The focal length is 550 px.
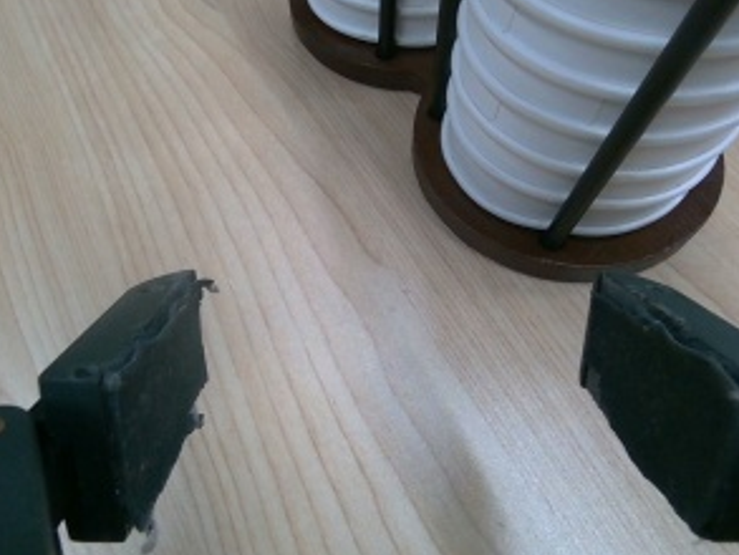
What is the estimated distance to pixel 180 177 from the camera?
205 millimetres

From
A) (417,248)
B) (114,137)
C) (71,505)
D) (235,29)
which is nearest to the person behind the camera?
(71,505)

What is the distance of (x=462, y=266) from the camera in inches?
7.31

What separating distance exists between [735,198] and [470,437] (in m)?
0.132

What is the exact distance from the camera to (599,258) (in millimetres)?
173

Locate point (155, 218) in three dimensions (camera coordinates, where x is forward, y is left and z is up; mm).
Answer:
(197, 78, 22)

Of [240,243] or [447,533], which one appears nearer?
[447,533]

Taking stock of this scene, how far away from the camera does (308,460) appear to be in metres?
0.156

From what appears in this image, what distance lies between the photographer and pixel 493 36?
0.135 meters

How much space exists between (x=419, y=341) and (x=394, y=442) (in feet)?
0.105

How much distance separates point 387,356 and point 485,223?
0.054 m

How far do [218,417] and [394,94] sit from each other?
0.142 meters

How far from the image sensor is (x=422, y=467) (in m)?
0.155

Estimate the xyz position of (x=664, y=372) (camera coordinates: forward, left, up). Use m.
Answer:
(0.078, -0.041, -0.013)

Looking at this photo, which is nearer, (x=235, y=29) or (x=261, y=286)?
(x=261, y=286)

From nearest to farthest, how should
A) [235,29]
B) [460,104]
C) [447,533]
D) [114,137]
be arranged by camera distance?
1. [447,533]
2. [460,104]
3. [114,137]
4. [235,29]

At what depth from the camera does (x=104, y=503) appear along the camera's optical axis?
0.067 meters

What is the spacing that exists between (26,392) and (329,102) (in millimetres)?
151

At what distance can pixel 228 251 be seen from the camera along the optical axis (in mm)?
190

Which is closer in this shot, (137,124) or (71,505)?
(71,505)

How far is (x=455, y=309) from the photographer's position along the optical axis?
17.8 centimetres

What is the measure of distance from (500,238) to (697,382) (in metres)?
0.108

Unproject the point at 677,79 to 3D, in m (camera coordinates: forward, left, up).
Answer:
(0.108, -0.060, 0.038)
